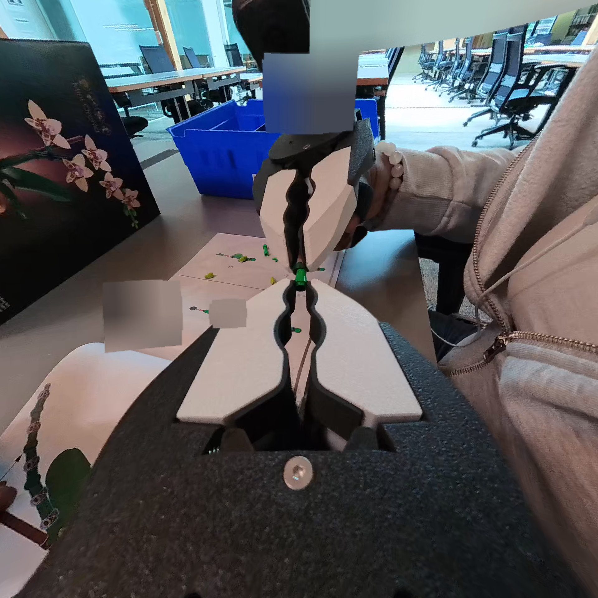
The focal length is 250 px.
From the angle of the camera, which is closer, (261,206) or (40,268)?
(261,206)

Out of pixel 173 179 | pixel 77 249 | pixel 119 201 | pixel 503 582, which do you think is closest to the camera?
pixel 503 582

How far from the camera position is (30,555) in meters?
0.120

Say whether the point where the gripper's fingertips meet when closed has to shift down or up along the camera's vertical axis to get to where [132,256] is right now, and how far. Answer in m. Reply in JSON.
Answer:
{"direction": "up", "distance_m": 0.044}

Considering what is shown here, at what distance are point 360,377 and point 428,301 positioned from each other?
1.260m

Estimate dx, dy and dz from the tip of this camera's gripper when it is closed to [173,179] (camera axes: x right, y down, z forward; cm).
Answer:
(-25.8, -23.8, 37.2)

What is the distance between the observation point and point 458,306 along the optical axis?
470 millimetres

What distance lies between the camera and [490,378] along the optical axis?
0.190 m

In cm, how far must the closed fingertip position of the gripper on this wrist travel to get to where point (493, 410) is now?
16.3

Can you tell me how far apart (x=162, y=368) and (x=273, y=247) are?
0.128m

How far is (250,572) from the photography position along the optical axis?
38 mm

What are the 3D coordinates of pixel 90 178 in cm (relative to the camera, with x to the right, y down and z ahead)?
(-23.7, -13.7, 28.5)

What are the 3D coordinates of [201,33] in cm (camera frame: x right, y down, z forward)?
(-177.2, -481.3, 455.3)

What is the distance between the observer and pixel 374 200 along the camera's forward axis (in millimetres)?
232

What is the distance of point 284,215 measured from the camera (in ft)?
0.502

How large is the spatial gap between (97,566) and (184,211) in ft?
1.412

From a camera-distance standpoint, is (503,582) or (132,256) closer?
(503,582)

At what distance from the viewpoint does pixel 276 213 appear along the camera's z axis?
6.22 inches

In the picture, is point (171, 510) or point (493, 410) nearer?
point (171, 510)

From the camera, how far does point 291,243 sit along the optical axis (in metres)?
0.144

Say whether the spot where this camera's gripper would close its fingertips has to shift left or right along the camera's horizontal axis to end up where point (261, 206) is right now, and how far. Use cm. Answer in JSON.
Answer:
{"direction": "left", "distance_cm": 2.6}

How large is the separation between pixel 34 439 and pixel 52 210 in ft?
0.727

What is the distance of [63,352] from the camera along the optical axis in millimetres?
208

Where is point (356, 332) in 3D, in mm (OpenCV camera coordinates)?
(21, 12, 90)

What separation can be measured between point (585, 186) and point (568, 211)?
1.4 centimetres

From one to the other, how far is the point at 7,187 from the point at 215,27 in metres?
6.794

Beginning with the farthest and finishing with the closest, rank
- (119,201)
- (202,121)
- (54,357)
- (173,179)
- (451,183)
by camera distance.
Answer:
1. (173,179)
2. (202,121)
3. (119,201)
4. (451,183)
5. (54,357)
